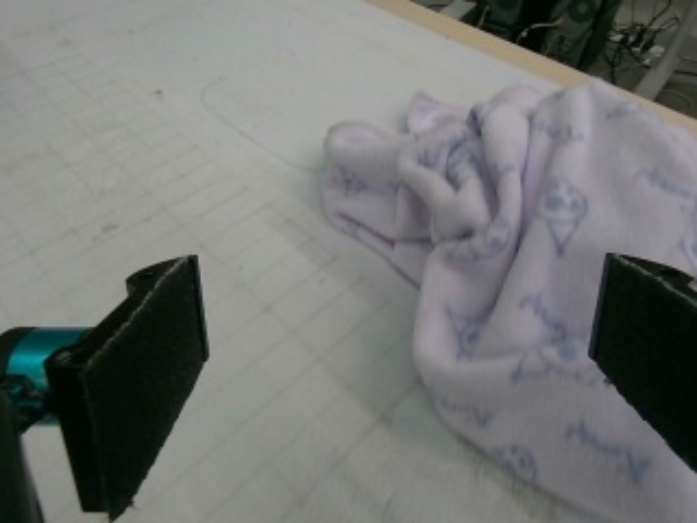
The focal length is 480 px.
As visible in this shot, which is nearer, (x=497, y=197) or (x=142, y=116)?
(x=497, y=197)

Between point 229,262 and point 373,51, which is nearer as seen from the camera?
point 229,262

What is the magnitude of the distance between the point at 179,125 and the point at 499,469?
0.291 m

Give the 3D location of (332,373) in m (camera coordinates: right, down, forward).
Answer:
(-0.007, 0.051, 0.214)

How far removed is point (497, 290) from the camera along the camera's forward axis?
18.4 centimetres

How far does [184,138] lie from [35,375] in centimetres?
28.0

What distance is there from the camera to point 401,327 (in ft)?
0.759

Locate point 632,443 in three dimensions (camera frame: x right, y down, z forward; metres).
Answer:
(0.092, 0.059, 0.153)

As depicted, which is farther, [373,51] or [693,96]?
[693,96]

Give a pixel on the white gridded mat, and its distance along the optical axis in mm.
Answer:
(105, 131), 327 mm

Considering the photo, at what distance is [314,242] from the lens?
26.5 centimetres

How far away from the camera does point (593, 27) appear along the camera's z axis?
1.462 meters

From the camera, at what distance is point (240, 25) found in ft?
1.446

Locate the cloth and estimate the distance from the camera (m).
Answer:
(541, 251), 0.167 m

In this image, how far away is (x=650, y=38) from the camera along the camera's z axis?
181.0 centimetres

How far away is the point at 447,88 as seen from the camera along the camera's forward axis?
378 millimetres

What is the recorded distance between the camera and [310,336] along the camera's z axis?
0.226 meters

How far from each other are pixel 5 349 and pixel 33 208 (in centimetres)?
24.7

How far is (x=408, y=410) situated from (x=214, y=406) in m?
0.083
